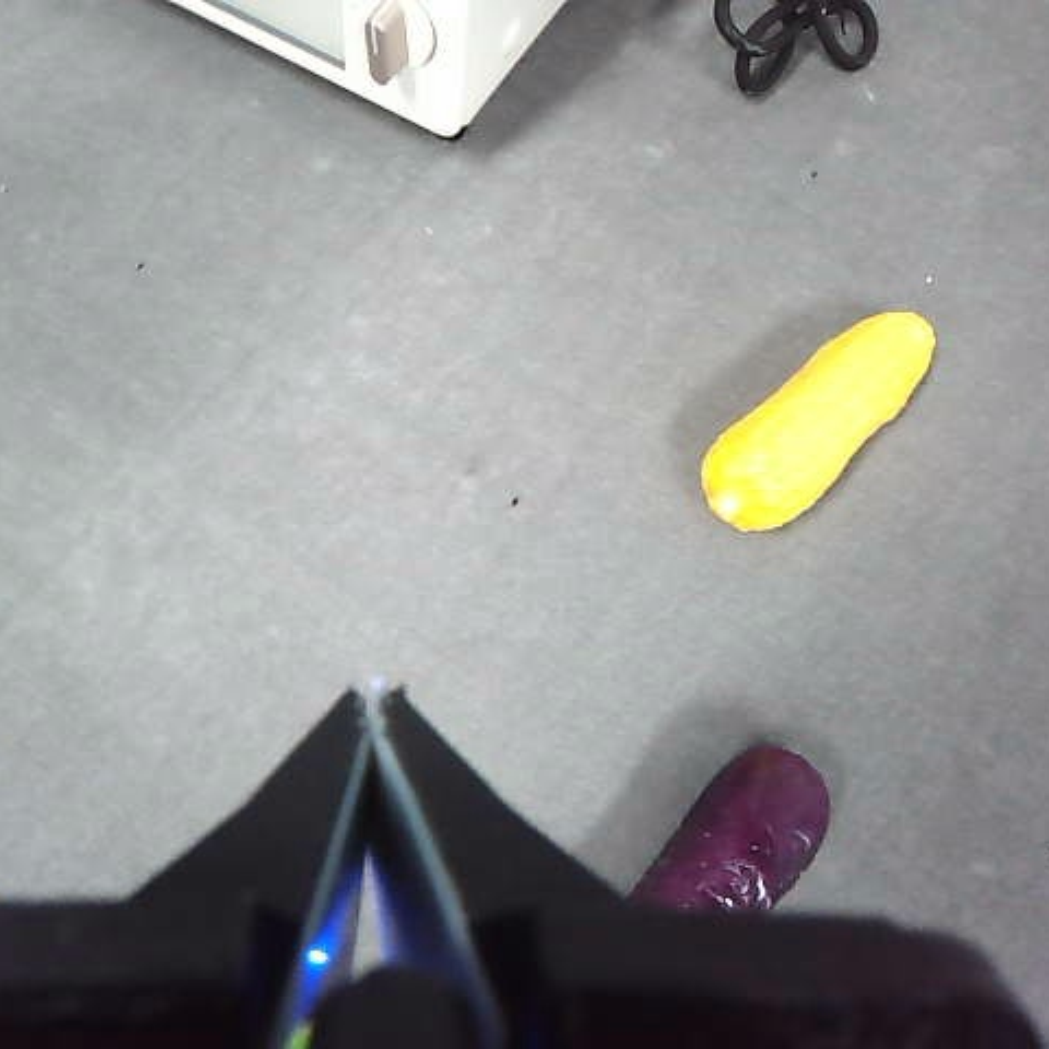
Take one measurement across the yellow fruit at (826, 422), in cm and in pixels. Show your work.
Physical size ≈ 3.9 cm
Opposite edges: (787, 383), (855, 451)
Size in the image = sqrt((855 - 787)^2 + (451 - 383)^2) = 96 px
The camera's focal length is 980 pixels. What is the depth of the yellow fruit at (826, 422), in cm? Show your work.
Distance from the camera = focal length * physical size / size in the image = 980 * 3.9 / 96 = 39.8 cm
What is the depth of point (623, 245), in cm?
48.3
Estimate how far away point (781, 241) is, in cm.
48.4
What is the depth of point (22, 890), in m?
0.376
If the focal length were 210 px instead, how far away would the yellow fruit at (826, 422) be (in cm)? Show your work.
Distance from the camera = focal length * physical size / size in the image = 210 * 3.9 / 96 = 8.5 cm
